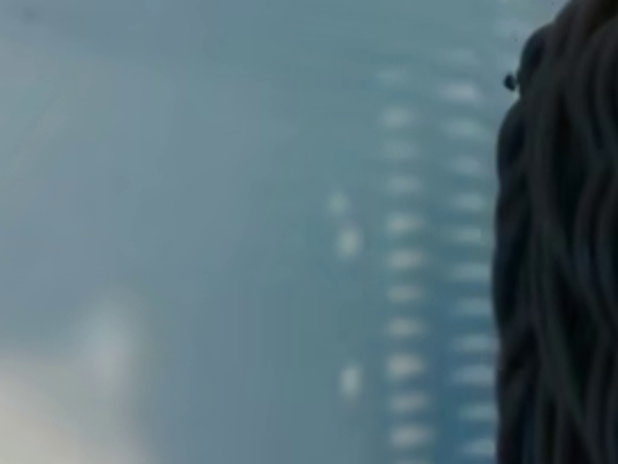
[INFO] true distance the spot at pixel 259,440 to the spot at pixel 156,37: 7.0 cm
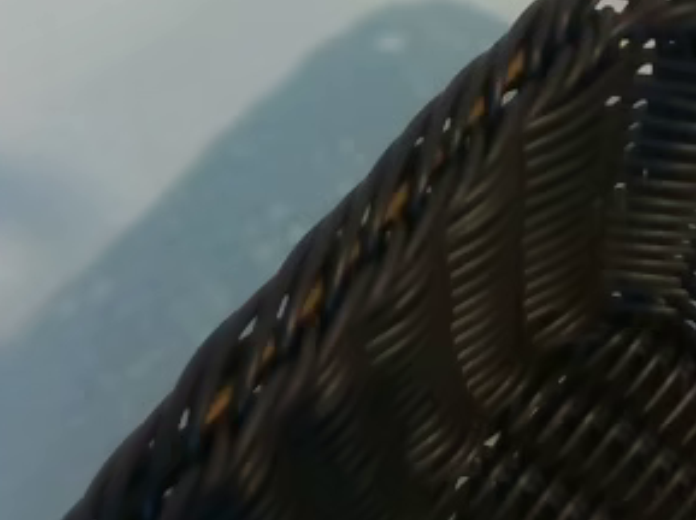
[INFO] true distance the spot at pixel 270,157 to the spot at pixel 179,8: 4.5 cm
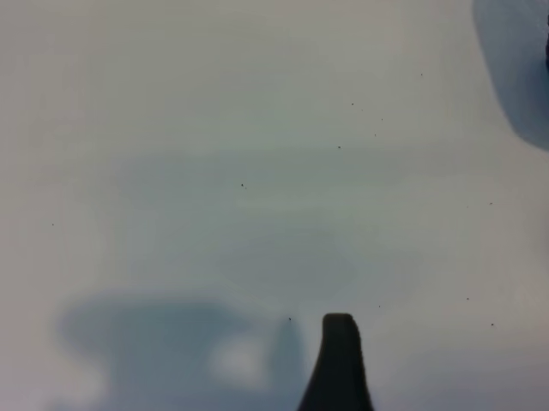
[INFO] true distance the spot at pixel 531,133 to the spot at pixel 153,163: 30.8 cm
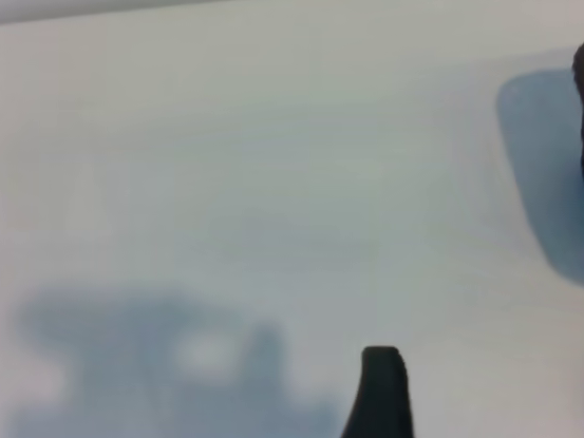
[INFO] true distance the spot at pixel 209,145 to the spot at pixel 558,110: 29.4 cm
